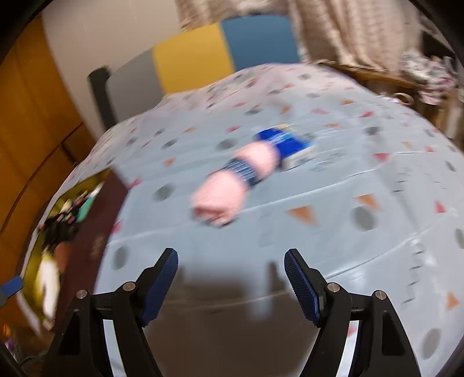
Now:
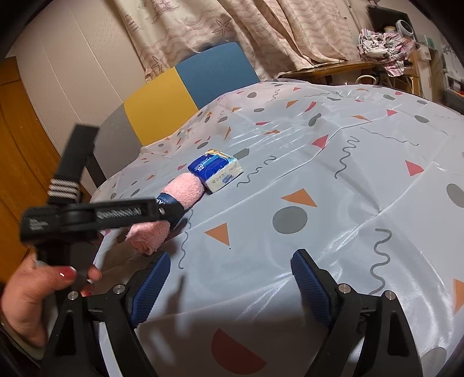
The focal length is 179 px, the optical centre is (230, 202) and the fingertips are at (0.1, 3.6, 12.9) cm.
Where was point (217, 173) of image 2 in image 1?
[297, 153]
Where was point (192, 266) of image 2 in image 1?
[285, 242]
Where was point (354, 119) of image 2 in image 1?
[404, 146]
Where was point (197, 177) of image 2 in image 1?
[273, 151]
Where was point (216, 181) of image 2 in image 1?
[293, 160]
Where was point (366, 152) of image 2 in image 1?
[414, 182]
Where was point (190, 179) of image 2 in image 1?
[266, 151]
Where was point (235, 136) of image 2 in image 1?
[293, 116]
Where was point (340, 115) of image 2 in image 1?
[394, 136]
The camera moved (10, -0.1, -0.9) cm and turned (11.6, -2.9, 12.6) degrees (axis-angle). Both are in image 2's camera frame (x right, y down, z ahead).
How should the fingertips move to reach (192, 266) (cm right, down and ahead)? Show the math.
In image 1: (285, 242)
Lens distortion: small
Corrected for the turn = (285, 242) rotated by (-11.6, 2.9, -12.6) degrees = (311, 268)
Parallax in x = 311 - 192 = 119 px
Pixels from centre = 311 - 230 = 81 px
Depth = (focal length × move right - pixels from centre × move ahead) / parallax = (179 × 10 - 81 × (-0.9)) / 119 = (1790 - (-72.9)) / 119 = 1862.9 / 119 = 15.7 cm
Right of the camera ≈ -3.5 cm
Down from the camera ≈ 6.0 cm
Offset = (right, down, depth) - fingertips = (-3.5, 6.0, 15.7) - (0.1, 3.6, 12.9) = (-3.6, 2.4, 2.8) cm
If I closed now, would that point be between the fingertips? no
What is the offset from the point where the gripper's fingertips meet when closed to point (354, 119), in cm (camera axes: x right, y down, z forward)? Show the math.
In image 1: (404, 146)
Lens distortion: too large to triangulate
Estimated depth ≈ 20.2 cm
Right of the camera ≈ 18.9 cm
Down from the camera ≈ -12.6 cm
Offset = (right, down, depth) - fingertips = (18.9, -12.6, 20.2) - (0.1, 3.6, 12.9) = (18.8, -16.2, 7.3) cm
If I closed now, would that point be between the fingertips? no
